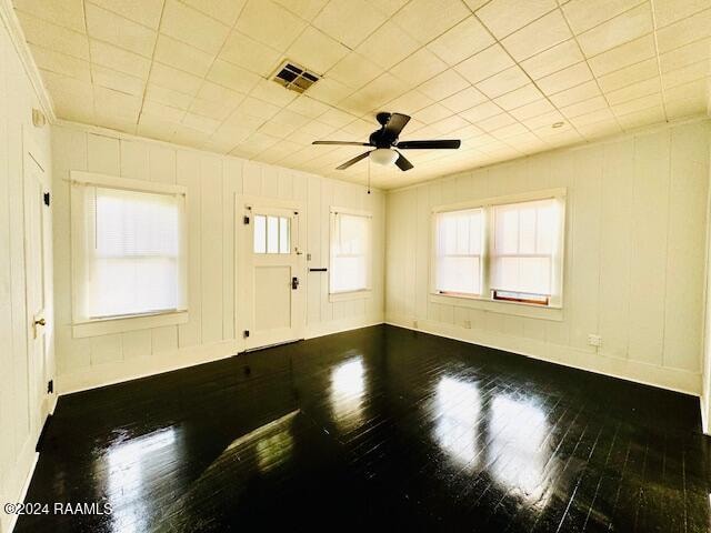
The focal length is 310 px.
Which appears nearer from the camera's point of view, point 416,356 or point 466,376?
point 466,376

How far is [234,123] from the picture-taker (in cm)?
321

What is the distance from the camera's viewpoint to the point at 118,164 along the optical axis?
11.2 feet

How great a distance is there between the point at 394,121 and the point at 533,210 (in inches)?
107

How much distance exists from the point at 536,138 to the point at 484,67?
1790 millimetres

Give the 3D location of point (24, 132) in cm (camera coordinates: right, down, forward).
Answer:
(-211, -86, 201)

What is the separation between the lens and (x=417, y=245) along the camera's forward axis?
5789 millimetres

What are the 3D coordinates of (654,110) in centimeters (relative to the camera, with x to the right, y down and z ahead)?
(279, -146, 293)

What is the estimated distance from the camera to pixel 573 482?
192 cm

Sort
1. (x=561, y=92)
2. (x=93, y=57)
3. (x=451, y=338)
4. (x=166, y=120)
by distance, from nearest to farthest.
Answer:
(x=93, y=57)
(x=561, y=92)
(x=166, y=120)
(x=451, y=338)

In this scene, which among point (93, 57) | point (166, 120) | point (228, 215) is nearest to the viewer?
point (93, 57)

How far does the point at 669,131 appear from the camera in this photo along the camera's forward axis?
324 cm

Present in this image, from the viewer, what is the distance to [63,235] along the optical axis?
122 inches

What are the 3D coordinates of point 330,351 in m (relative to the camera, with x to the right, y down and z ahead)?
(-0.36, 1.22, 4.49)

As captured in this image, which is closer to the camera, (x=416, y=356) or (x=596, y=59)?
(x=596, y=59)

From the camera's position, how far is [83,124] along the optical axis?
125 inches

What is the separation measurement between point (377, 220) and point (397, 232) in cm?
46

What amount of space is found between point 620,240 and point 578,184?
0.81 m

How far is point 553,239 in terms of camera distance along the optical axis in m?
4.07

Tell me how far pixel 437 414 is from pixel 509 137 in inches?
121

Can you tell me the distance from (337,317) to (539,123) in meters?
4.01

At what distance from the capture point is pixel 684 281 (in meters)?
3.18

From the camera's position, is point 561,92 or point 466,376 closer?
point 561,92
